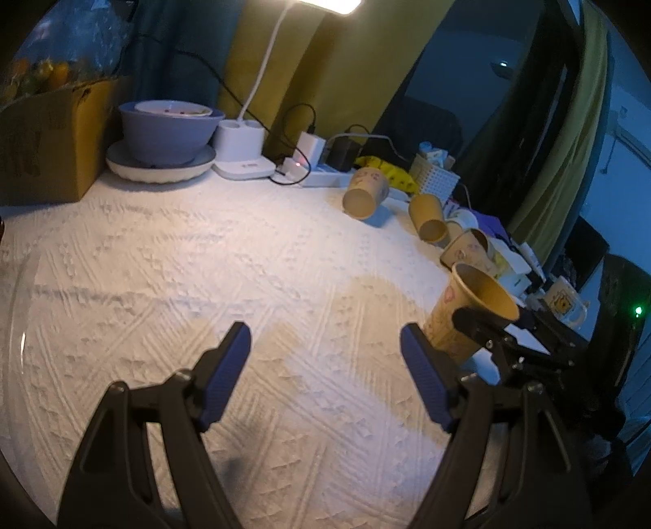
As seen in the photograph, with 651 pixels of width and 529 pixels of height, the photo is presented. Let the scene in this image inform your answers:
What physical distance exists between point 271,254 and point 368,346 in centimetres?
12.6

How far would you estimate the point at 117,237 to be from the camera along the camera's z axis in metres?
0.168

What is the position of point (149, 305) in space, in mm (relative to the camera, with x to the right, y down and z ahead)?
(-121, 29, 141)

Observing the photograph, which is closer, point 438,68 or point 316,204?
point 316,204

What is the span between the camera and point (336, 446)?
121 mm

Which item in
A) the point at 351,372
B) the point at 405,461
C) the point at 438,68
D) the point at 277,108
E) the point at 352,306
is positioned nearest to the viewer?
the point at 405,461

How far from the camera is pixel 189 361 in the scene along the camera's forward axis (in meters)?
0.128

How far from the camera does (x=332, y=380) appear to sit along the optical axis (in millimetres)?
158

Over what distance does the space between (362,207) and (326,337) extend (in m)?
0.236

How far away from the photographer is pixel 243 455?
9.8 centimetres

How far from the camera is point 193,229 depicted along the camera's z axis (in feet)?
0.727

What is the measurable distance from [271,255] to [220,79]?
31.0 cm

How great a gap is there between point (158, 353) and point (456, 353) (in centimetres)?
22.0

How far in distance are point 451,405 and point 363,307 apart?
0.165 metres

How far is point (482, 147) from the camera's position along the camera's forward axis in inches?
37.12

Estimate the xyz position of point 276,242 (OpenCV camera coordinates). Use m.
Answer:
(-0.048, -0.022, 0.259)

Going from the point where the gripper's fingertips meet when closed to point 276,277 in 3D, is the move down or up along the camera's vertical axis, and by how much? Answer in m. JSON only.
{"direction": "up", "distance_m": 0.023}

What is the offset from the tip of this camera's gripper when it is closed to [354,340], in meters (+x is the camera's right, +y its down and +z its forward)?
(0.026, 0.027, 0.064)

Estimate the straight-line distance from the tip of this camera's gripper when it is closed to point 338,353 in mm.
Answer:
60

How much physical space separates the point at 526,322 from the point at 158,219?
36.6cm

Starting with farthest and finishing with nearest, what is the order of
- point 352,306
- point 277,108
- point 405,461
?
point 277,108 > point 352,306 > point 405,461

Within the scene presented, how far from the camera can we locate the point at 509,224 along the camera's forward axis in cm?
94.0

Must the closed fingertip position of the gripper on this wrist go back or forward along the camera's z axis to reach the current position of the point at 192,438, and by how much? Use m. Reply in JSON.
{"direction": "back", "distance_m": 0.083}

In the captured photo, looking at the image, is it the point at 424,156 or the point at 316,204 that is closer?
the point at 316,204

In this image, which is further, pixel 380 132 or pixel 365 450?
pixel 380 132

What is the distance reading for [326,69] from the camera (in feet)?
1.126

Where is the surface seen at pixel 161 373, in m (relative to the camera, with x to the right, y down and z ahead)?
(-0.094, 0.064, 0.113)
